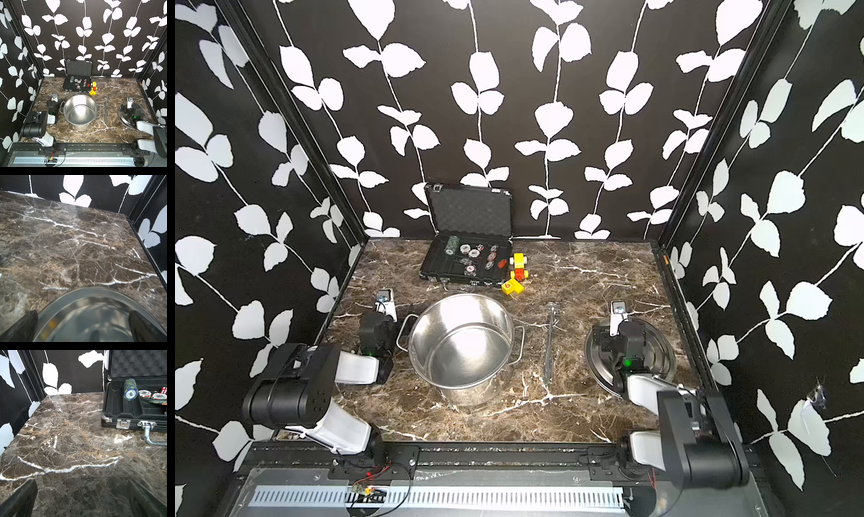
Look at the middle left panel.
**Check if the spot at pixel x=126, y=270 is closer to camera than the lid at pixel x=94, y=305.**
No.

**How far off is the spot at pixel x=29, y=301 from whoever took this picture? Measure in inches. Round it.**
6 inches.

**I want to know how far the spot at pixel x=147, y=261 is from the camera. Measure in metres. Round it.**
0.28 metres.

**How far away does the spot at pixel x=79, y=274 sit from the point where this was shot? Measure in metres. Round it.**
0.21 metres.

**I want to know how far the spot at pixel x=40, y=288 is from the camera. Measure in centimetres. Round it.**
17 centimetres.

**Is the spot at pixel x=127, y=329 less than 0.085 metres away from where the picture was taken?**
No.

